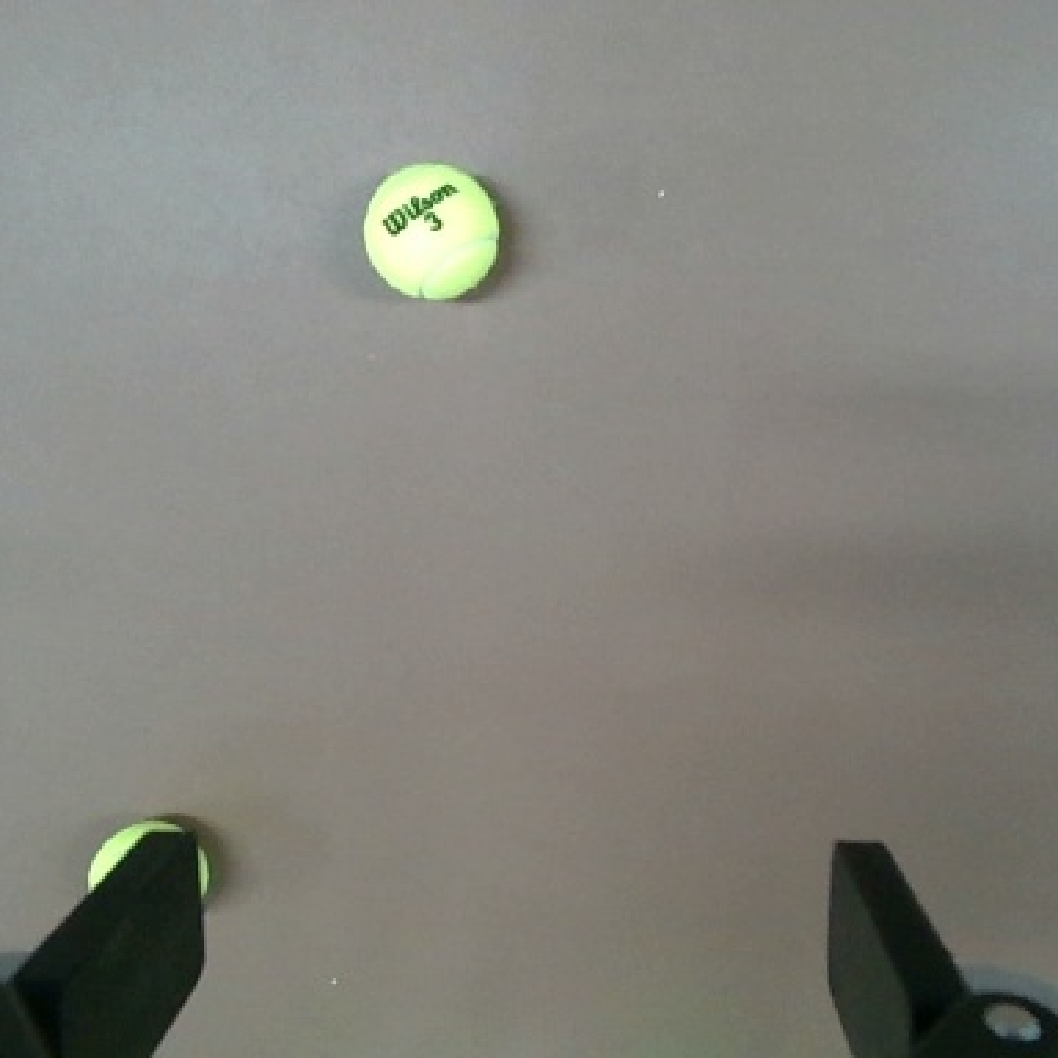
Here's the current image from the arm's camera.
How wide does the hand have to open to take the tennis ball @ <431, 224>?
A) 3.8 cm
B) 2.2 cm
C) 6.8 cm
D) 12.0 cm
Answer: C
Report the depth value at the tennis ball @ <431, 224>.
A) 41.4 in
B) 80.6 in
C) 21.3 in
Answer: C
